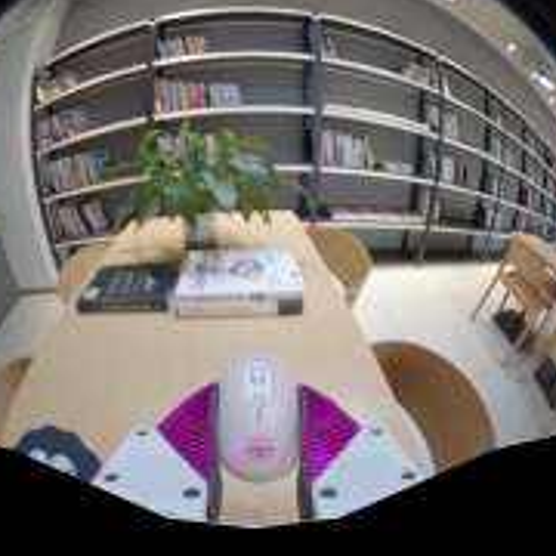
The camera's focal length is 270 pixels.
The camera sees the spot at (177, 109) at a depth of 59.7 inches.
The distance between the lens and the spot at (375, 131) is 75.8 inches.
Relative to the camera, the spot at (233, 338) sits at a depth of 19.7 inches.
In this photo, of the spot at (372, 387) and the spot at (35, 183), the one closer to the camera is the spot at (372, 387).
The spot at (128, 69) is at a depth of 46.4 inches.
